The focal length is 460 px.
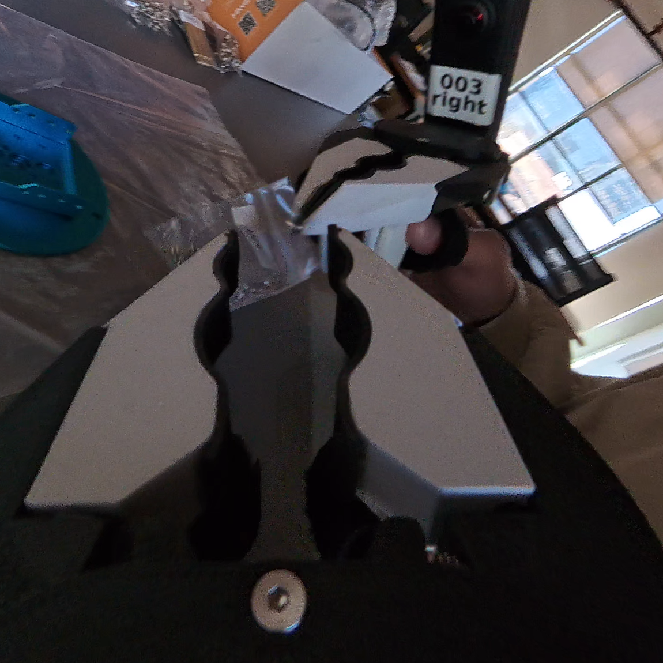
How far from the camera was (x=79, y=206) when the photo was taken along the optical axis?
173 millimetres

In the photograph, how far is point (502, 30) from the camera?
22.3 centimetres

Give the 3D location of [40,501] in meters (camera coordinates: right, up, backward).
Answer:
(-0.040, -0.023, -0.063)

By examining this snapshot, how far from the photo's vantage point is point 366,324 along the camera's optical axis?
0.323 feet

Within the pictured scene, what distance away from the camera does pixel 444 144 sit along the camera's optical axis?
237 millimetres

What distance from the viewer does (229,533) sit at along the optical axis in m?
0.179

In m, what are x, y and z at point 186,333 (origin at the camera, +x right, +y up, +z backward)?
(-0.029, 0.000, -0.090)

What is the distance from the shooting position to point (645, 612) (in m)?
0.060

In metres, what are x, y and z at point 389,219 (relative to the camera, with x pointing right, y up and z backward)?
(0.022, 0.047, -0.187)

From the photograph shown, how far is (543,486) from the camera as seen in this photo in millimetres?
72

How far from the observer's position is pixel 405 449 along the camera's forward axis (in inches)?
2.90

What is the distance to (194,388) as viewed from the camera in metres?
0.080

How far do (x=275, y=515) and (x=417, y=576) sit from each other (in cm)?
15.8

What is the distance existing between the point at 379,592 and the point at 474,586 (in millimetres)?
11
